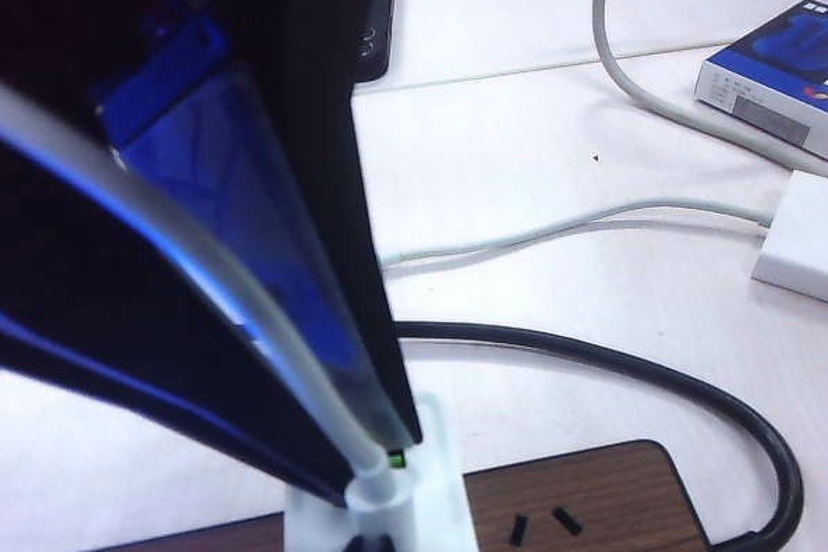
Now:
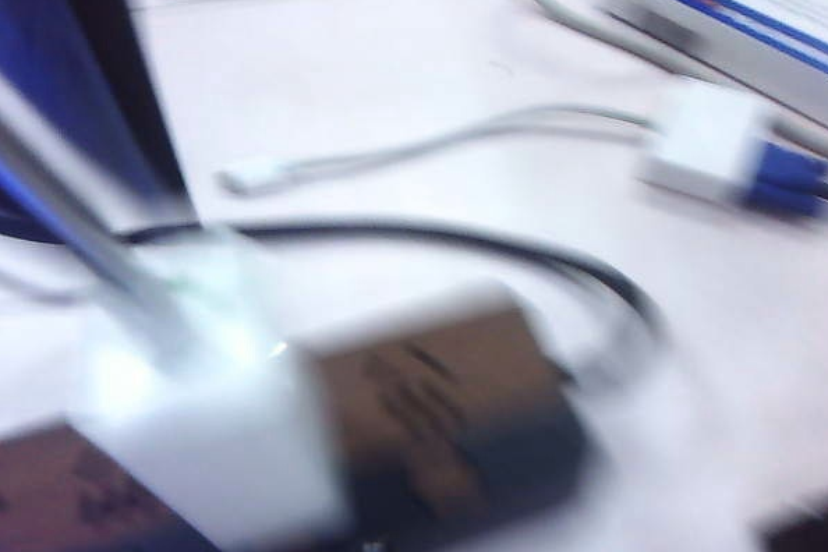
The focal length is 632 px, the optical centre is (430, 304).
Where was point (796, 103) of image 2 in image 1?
out of view
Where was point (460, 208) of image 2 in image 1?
[561, 305]
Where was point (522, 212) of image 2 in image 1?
[626, 310]
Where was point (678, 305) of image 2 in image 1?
[806, 417]
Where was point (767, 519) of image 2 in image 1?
out of view
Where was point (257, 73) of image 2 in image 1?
hidden
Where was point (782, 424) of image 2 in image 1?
out of view
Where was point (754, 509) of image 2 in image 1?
out of view
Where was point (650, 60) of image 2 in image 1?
[752, 151]
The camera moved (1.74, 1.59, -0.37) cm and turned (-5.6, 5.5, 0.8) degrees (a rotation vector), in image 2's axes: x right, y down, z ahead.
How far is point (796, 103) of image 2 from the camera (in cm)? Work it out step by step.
Match in image 1: out of view, so can't triangulate
Depth ≈ 30.7 cm
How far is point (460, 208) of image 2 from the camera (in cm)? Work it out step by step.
Match in image 1: (561, 305)
Lens distortion: small
With the camera's turn undone = (561, 305) rotated by (5.6, -5.5, -0.8) degrees = (499, 242)
Parallax in x = 499 − 460 = 39 px
Pixels from centre = 499 − 430 = 69 px
Depth = (focal length × move right − pixels from centre × move ahead) / parallax = (632 × 1.74 − 69 × (-0.37)) / 39 = (1099.68 − (-25.53)) / 39 = 1125.21 / 39 = 28.9 cm
